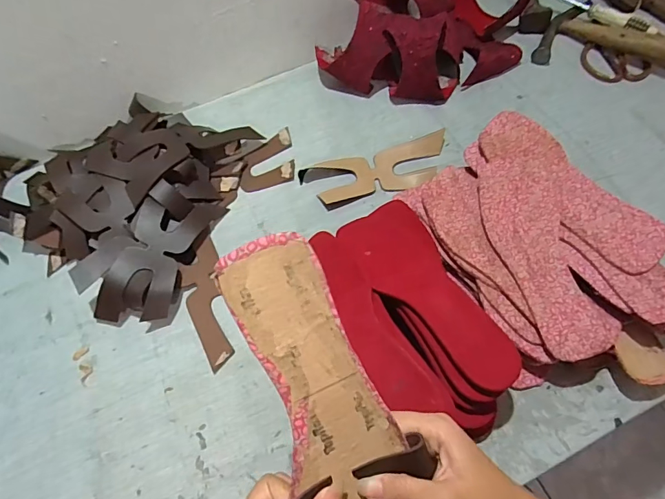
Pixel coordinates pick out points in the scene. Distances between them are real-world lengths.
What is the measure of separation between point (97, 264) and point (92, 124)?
0.257 metres

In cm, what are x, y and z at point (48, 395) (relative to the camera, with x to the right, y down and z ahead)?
(-32.6, 16.8, 50.4)

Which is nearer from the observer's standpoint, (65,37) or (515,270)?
(515,270)

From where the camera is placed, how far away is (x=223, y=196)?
0.617m

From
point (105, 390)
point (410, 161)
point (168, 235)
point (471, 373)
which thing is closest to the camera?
point (471, 373)

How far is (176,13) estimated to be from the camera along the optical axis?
60.1cm

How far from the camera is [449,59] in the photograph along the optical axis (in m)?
0.677

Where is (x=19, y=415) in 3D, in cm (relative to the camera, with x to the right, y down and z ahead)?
(-35.5, 18.8, 49.6)

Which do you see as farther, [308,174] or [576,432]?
[308,174]

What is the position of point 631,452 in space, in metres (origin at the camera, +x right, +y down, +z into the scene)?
(0.760, 0.514, 1.081)

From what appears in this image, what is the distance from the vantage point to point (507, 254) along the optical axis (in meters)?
0.479

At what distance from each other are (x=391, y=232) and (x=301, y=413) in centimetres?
28.9

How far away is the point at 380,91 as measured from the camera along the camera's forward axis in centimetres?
69.9

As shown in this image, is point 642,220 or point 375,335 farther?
point 642,220

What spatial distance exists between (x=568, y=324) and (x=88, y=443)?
0.525 m

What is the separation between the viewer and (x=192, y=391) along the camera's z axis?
0.496 meters

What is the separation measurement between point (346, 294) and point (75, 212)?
0.364m

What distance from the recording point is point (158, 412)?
0.485 metres

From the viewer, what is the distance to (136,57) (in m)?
0.613

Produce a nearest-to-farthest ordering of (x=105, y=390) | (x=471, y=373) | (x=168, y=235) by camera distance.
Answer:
(x=471, y=373)
(x=105, y=390)
(x=168, y=235)

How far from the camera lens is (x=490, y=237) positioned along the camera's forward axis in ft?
1.614

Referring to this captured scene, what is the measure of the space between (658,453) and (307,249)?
50.92 inches

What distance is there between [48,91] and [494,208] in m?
0.604
